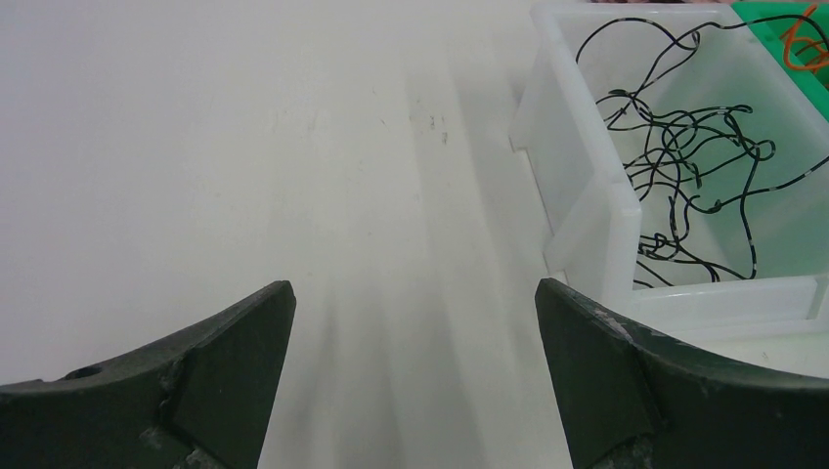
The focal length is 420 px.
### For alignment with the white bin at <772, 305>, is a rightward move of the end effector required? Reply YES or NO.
YES

